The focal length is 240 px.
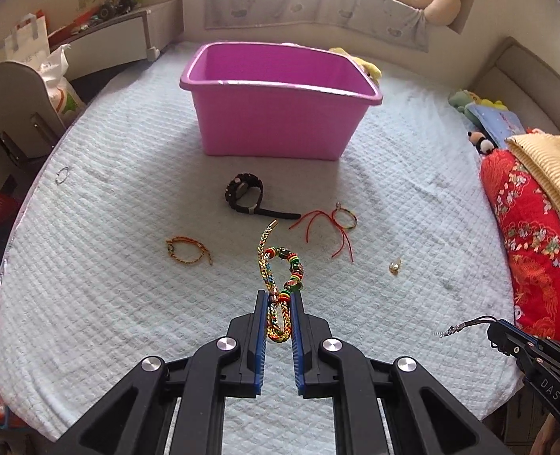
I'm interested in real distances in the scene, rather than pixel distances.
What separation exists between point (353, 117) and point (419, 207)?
0.256 meters

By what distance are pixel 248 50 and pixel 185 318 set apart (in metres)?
0.576

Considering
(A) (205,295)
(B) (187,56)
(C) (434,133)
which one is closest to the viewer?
(A) (205,295)

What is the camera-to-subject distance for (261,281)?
1.194ft

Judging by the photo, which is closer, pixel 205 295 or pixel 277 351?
pixel 277 351

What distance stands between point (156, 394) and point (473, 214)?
2.460ft

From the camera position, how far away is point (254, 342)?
0.250 feet

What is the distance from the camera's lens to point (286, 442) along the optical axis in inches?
9.42

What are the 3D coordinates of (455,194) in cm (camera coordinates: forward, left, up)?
(54.4, -48.5, 9.8)

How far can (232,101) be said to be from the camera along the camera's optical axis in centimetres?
36.1

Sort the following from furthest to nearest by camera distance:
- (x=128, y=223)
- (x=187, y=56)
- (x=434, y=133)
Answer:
(x=187, y=56)
(x=434, y=133)
(x=128, y=223)

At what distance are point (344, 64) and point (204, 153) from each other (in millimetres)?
401

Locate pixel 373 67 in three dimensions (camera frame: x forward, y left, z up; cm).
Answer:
(71.9, -34.7, 60.1)

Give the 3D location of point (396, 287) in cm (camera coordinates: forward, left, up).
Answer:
(38.1, -20.4, -10.3)

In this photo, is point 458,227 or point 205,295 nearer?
point 205,295

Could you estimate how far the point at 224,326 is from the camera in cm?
32.0

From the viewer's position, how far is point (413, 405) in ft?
0.136

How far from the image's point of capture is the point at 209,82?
0.320 meters

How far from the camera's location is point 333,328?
33.8cm

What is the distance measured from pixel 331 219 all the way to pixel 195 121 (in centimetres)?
41.1

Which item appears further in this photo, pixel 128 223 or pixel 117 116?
pixel 117 116

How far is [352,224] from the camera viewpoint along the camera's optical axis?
0.440m

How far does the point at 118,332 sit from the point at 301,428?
305 mm
